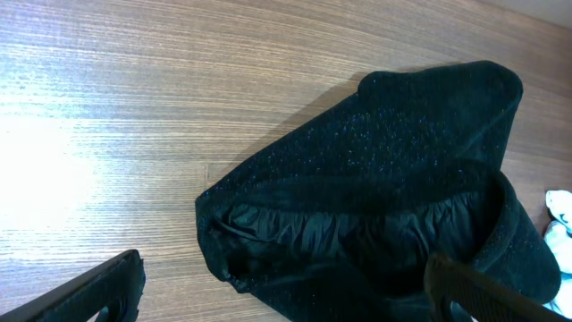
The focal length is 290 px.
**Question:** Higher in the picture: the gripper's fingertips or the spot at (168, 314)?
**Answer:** the gripper's fingertips

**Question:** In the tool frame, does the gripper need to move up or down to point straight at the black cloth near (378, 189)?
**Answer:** down

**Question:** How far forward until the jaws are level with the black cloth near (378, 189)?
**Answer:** 20.7cm

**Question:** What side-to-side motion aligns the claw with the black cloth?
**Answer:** right 10.3cm

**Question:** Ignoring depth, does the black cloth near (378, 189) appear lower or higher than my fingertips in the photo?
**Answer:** higher

